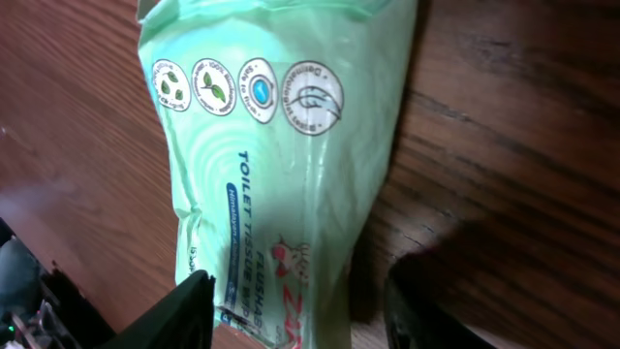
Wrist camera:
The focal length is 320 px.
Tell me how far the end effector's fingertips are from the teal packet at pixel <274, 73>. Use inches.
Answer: I estimate 2.5 in.
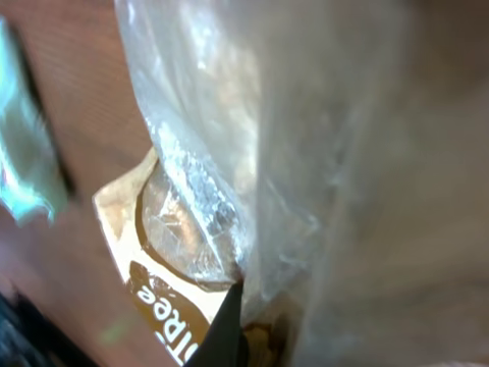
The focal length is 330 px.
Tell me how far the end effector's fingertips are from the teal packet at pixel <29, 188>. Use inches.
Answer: I estimate 8.0 in.
